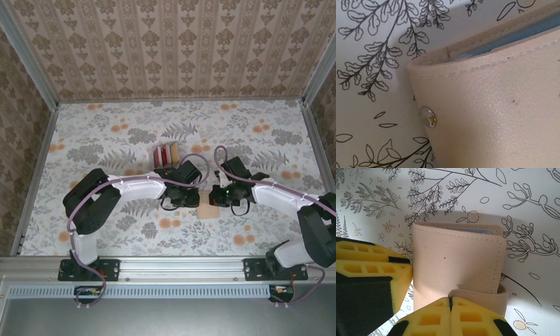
| range to the metal snap stud at pixel <427, 116> (centimeters) | 8.3 |
| the pinkish-tan wallet at pixel <524, 106> distance from the metal snap stud at pixel <427, 116> (centimeters) | 2.9 |
| Euclidean the spot at pixel <358, 77>–the spot at pixel <401, 164> (centimeters) | 3.4 |
| the pinkish-tan wallet at pixel <524, 106> z distance from camera (centimeters) | 8.3 |
| depth to the spot at pixel <463, 72> (centimeters) | 7.4 |
| the spot at pixel <495, 50> distance to camera (centimeters) | 7.6 |
